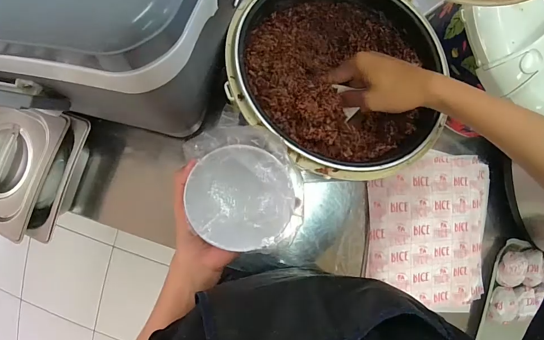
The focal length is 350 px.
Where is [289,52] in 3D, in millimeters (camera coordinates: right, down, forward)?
(22, -156, 436)

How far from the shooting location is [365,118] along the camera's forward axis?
41.7cm

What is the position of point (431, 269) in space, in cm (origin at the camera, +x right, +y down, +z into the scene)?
(29.0, 16.8, 55.5)

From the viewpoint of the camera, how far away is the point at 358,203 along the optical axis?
556 millimetres

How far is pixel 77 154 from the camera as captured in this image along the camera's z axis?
0.40m

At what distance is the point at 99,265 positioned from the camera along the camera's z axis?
1.26 meters

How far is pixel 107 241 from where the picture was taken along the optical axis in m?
1.26

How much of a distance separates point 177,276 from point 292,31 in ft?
1.08

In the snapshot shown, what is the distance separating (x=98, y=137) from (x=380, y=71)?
42.6cm

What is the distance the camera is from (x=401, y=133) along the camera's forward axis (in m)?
0.39

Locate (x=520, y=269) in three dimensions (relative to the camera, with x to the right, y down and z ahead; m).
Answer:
(0.498, 0.168, 0.537)

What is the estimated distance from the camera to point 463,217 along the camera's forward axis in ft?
1.87

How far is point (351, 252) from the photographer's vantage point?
53.5cm

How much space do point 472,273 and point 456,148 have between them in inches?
9.62

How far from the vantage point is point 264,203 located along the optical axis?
0.34 metres
